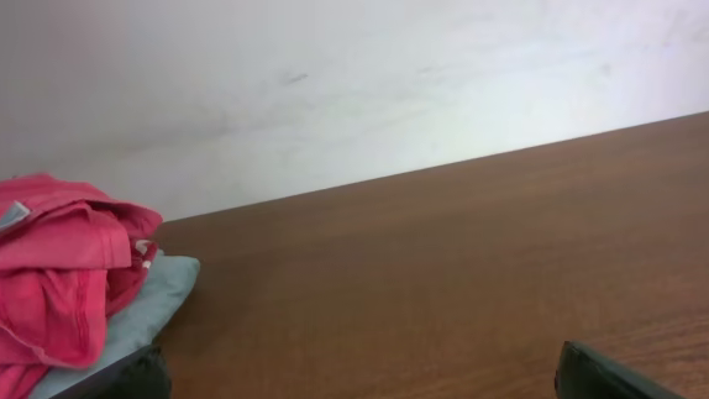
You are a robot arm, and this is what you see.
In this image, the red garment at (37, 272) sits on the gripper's left.
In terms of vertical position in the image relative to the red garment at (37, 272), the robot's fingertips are further down.
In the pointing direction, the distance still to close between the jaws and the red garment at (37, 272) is 16.9 cm.
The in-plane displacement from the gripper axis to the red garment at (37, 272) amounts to 23.7 cm to the left and 8.5 cm down.
